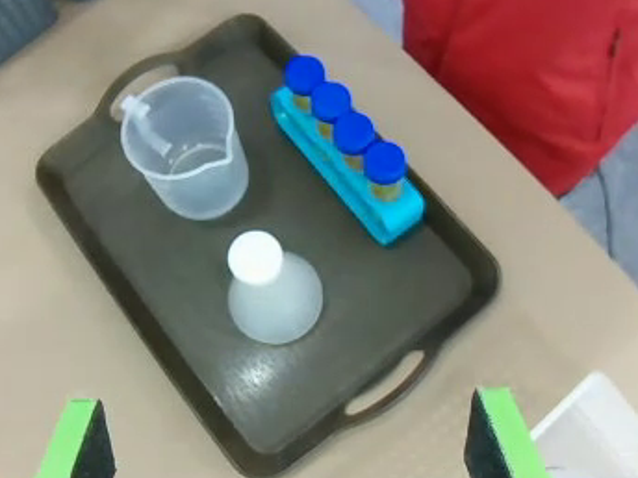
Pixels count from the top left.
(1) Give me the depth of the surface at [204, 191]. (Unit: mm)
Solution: 567 mm.
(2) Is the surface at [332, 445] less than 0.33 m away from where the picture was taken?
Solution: No.
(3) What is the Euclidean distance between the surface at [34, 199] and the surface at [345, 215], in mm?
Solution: 322 mm.
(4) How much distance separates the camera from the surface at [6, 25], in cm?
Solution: 66.9 cm.
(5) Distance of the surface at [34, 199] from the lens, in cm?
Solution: 65.8 cm.
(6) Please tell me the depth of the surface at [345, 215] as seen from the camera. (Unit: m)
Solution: 0.626 m.
